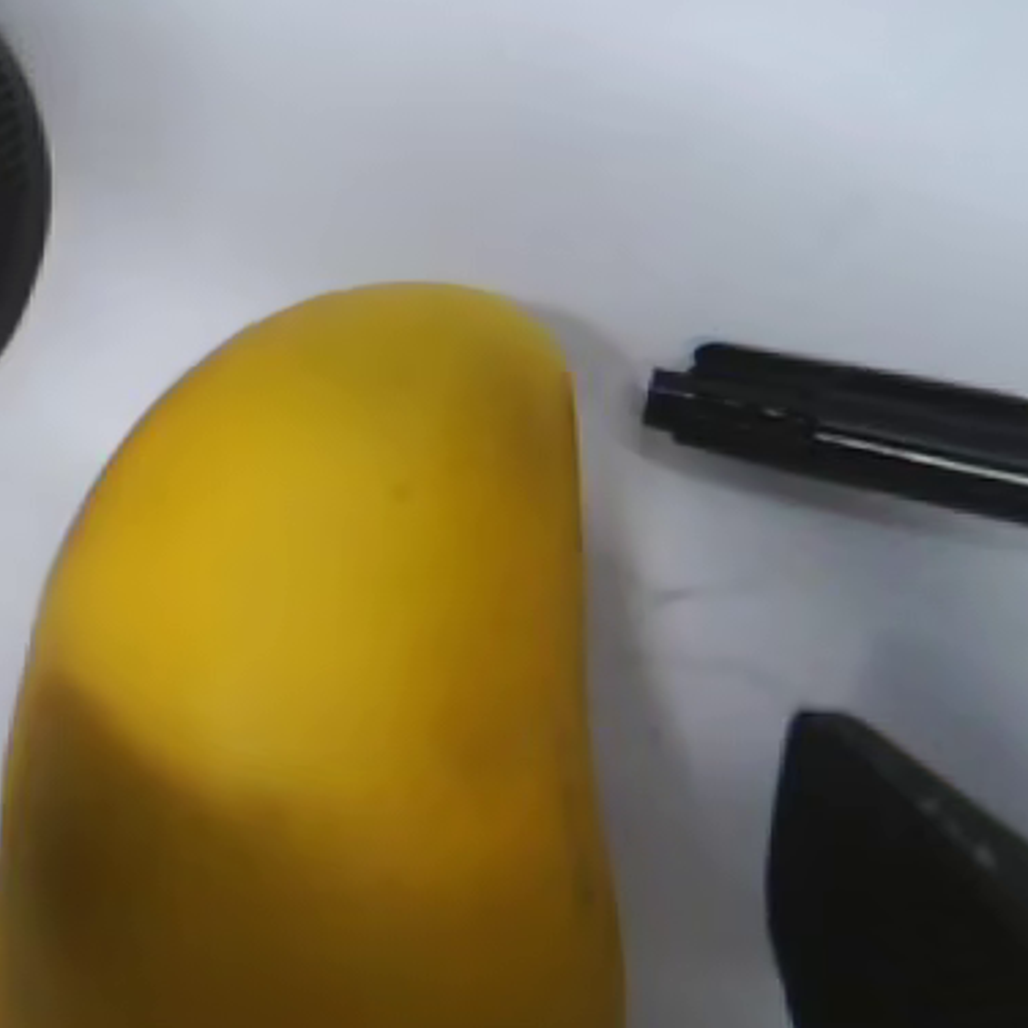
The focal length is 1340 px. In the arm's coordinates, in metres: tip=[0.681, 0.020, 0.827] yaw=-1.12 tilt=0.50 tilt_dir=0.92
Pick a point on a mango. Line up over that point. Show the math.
Mango: at (315, 747)
Where the gripper would land: (372, 846)
Gap right in the picture: about 0.000 m
Gap up in the picture: about 0.012 m
Picture right, in the arm's axes = (cos(yaw), sin(yaw)) = (cos(-1.12), sin(-1.12)) = (0.436, -0.900)
Picture up, in the arm's axes = (-sin(yaw), cos(yaw)) = (0.900, 0.436)
Move = gap right * picture right + gap up * picture up = 0.000 * (0.436, -0.900) + 0.012 * (0.900, 0.436) = (0.011, 0.005) m
New position = tip + move = (0.681, 0.020) + (0.011, 0.005) = (0.692, 0.025) m
Length of the move = sqrt(0.011^2 + 0.005^2) = 0.012 m
Lined up already (within 0.02 m)? 0.012 < 0.02, so yes
